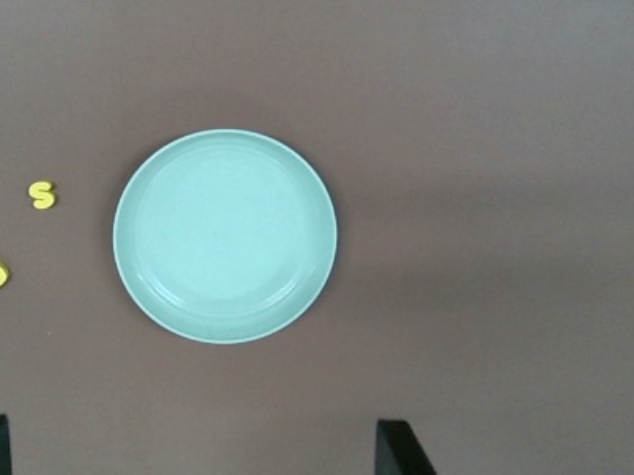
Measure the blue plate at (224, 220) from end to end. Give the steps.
Physical size ~ 19.8 cm
Edges: (114, 236), (335, 236)
Size in pixels = 335 - 114 = 221 px
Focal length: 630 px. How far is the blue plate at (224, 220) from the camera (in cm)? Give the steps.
Depth = focal length * physical size / size in pixels = 630 * 19.8 / 221 = 56.4 cm
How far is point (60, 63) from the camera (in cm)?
53.6
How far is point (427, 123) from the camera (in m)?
0.56
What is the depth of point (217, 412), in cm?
62.4
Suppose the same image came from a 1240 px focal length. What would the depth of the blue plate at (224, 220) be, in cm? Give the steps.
Depth = focal length * physical size / size in pixels = 1240 * 19.8 / 221 = 111.1 cm
